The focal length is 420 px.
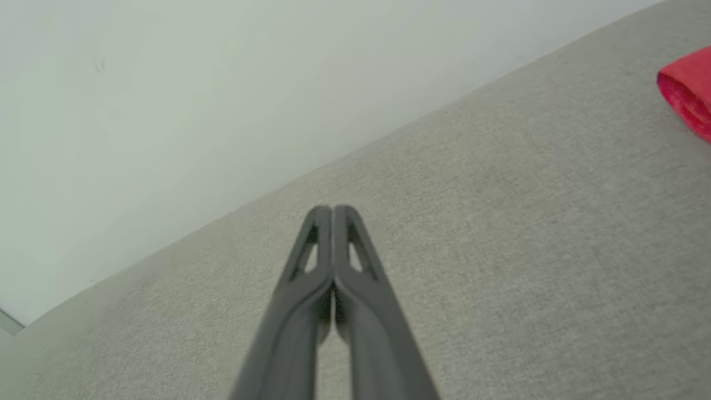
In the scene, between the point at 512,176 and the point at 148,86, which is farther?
the point at 148,86

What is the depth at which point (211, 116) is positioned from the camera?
668 mm

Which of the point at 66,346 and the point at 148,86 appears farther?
the point at 148,86

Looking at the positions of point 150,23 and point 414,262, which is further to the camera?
point 150,23

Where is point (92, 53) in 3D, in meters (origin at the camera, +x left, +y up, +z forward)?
(0.411, 0.229, 0.614)

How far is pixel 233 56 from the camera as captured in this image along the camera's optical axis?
619 mm

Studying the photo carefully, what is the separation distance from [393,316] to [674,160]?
256 millimetres

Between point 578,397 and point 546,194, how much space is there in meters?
0.13

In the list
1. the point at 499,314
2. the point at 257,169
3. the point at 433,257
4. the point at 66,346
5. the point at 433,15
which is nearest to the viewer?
the point at 499,314

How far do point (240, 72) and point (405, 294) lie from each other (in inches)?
19.49

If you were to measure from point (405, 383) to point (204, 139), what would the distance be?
693 mm

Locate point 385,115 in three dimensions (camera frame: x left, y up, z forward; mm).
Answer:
(-47, 136, 669)

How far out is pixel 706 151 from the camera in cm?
24.5

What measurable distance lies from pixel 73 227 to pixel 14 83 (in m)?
0.29

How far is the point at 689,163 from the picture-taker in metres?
0.24

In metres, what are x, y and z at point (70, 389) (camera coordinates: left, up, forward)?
(0.269, -0.179, 0.372)

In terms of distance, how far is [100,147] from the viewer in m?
0.70

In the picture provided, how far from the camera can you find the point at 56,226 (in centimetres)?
79.3

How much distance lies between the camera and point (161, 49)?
0.61 meters

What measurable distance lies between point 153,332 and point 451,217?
0.29 metres

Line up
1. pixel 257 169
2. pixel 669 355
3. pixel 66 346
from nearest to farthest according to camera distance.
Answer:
pixel 669 355
pixel 66 346
pixel 257 169

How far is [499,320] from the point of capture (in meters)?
0.22

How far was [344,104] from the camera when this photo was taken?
0.66 meters
